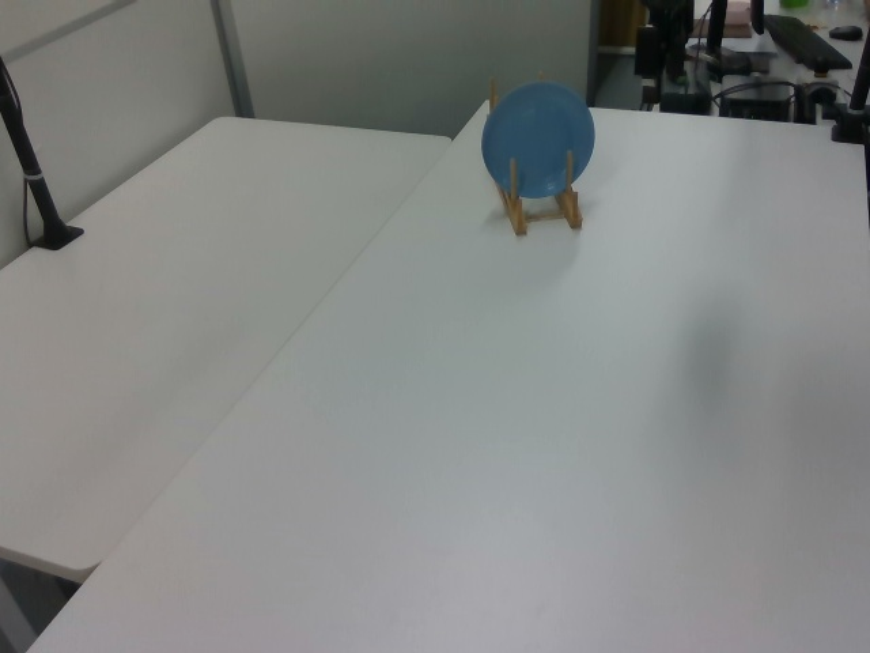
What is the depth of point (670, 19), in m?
1.000
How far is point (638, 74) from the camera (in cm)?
100.4
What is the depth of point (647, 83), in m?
1.026
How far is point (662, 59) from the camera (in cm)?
100.7
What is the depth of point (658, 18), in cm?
98.7
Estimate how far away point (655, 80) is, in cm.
102.1
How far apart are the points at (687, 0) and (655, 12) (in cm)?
3.7
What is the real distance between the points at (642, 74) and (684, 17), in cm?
9.4
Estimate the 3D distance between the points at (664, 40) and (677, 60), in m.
0.095
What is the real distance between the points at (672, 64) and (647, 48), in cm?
12.9
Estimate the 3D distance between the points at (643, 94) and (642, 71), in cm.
4.0
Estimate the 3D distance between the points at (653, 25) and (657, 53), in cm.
3.5
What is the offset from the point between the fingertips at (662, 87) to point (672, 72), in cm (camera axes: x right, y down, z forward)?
2.0, -2.8, 2.7
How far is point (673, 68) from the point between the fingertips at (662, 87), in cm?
4.4
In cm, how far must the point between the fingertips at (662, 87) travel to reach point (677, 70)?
4.5
